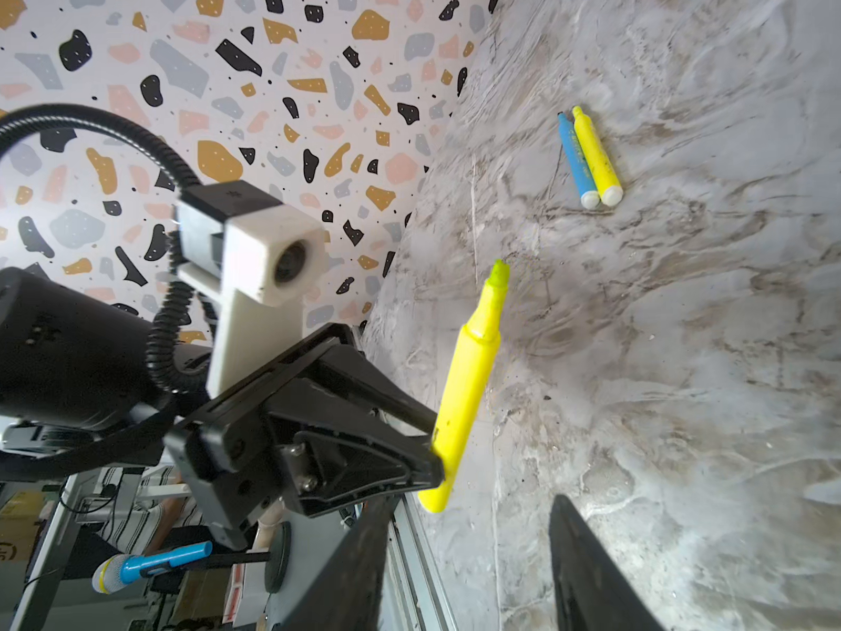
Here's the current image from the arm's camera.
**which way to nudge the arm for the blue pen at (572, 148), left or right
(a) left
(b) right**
(b) right

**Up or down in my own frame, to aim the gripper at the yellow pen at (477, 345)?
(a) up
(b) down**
(a) up

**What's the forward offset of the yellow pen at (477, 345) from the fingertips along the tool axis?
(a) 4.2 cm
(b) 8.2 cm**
(a) 4.2 cm

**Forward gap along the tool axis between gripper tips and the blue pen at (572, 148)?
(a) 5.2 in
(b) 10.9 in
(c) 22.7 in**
(b) 10.9 in

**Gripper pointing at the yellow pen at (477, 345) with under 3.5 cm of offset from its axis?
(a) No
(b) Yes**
(b) Yes

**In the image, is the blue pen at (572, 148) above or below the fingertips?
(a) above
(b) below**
(a) above

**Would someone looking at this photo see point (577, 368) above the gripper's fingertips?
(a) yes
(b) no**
(a) yes

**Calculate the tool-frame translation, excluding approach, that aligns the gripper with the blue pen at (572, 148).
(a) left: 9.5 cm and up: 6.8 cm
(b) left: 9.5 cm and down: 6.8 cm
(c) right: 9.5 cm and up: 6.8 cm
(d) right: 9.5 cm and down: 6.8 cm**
(c) right: 9.5 cm and up: 6.8 cm

